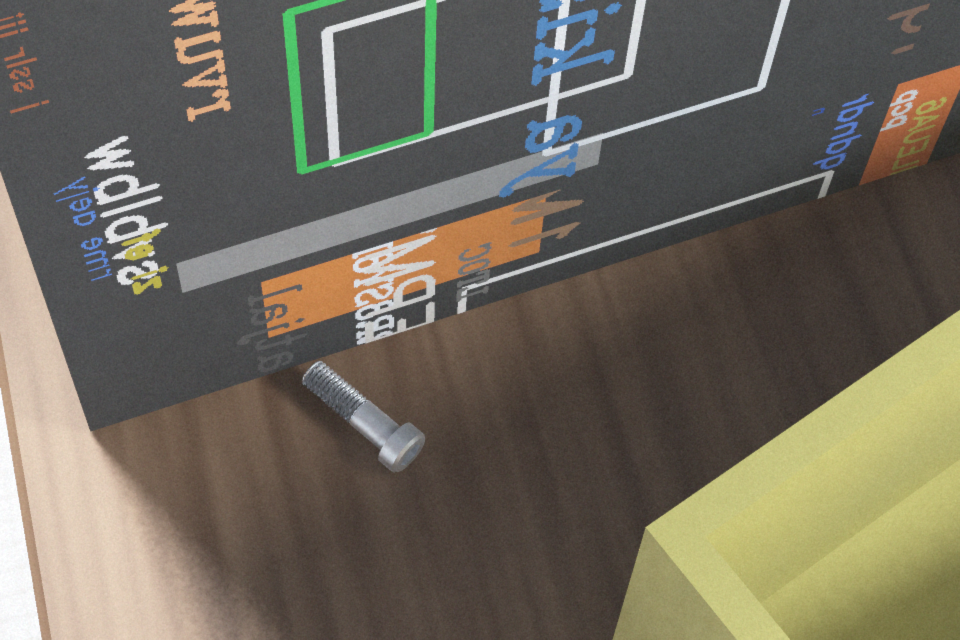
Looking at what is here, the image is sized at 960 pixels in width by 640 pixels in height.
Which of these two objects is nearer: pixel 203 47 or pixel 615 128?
pixel 203 47

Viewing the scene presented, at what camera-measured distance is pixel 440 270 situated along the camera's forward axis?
371 mm

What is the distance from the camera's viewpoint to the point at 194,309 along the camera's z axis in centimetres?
34.9

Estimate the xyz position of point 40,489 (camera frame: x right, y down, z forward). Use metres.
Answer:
(-0.083, 0.032, 0.371)

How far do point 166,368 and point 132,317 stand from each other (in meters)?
0.023

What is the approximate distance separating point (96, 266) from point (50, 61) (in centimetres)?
5.8

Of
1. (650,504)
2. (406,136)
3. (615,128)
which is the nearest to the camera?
(406,136)

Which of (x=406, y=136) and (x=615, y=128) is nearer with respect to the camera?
(x=406, y=136)

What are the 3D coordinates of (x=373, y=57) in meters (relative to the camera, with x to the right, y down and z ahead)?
(-0.016, -0.040, 0.302)

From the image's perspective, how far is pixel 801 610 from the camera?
36.1 centimetres

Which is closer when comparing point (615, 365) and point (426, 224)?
point (426, 224)

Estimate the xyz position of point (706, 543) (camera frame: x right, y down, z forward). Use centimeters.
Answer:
(3.3, 3.3, 29.0)

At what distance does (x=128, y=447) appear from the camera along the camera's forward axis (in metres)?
0.375

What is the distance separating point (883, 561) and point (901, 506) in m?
0.012

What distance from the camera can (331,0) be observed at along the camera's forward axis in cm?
28.6

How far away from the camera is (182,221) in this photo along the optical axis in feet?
1.058

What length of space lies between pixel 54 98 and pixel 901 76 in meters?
0.168

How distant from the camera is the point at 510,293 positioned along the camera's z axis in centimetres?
39.1

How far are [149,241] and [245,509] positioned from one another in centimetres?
6.8

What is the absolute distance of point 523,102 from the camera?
33.0cm

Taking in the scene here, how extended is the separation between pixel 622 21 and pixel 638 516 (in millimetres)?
101

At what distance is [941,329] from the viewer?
30.8 cm

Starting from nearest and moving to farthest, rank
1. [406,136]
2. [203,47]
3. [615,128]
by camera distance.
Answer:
[203,47]
[406,136]
[615,128]
